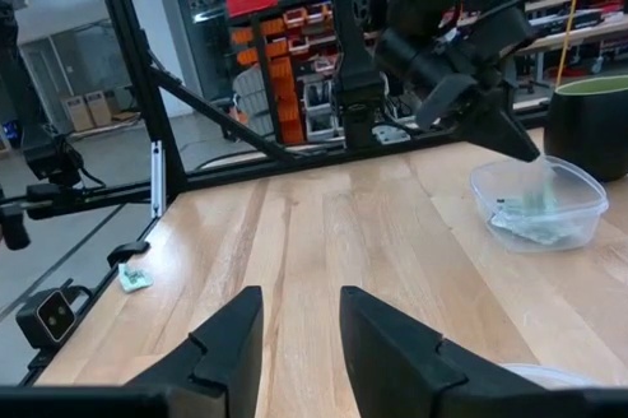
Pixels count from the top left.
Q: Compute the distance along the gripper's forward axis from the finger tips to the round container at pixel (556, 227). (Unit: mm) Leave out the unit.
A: 257
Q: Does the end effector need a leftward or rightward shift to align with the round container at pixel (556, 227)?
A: right
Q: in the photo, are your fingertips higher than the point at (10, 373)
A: yes
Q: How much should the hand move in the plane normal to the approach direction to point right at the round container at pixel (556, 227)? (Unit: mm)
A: right by 263, then down by 73
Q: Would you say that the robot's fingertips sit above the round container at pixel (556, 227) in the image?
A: no
